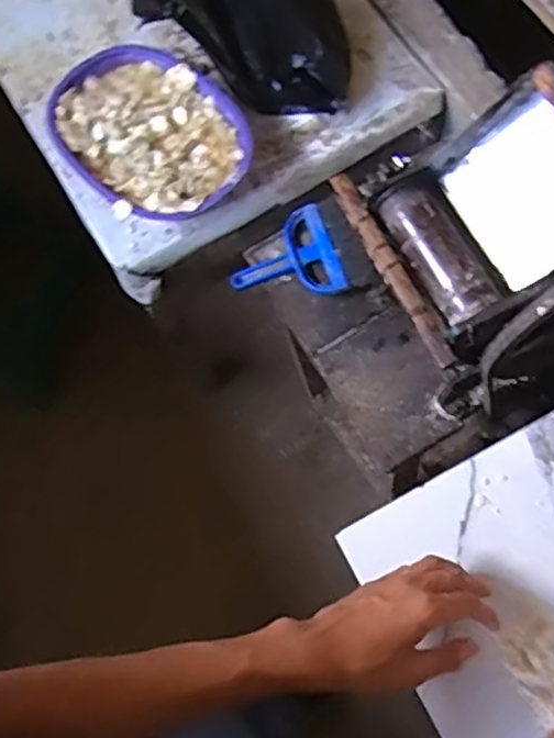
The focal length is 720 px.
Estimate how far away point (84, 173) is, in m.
0.99
